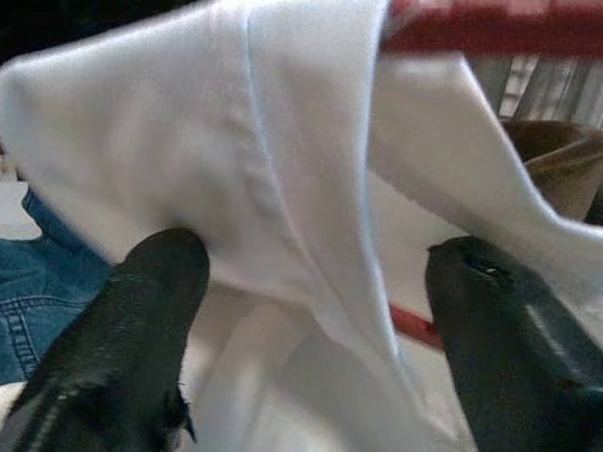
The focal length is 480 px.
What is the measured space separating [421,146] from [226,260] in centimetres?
4.9

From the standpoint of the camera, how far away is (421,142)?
82 mm

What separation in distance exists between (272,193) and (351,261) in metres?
0.019

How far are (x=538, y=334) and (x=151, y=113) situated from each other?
0.237ft

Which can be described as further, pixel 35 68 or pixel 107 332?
pixel 35 68

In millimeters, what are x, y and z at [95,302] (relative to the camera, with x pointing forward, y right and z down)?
(70, -31, 12)

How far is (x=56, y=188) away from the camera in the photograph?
0.105 m

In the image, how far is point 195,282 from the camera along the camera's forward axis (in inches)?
3.43

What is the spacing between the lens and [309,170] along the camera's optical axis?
0.079m

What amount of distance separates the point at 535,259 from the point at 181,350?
68 mm

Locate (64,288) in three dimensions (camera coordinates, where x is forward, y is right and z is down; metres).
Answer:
(0.319, -0.166, 0.044)

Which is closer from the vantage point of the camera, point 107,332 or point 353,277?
point 107,332

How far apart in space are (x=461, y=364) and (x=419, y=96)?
0.046 metres

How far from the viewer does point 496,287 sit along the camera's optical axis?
7.5cm

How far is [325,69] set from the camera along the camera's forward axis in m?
0.068

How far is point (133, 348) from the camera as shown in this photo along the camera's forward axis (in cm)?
6.1

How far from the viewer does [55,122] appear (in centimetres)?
9.2

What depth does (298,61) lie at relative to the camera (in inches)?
2.73

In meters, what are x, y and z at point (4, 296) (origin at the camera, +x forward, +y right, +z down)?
(0.280, -0.185, 0.044)

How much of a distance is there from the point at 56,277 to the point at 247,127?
12.02 inches

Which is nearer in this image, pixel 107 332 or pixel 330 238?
pixel 107 332
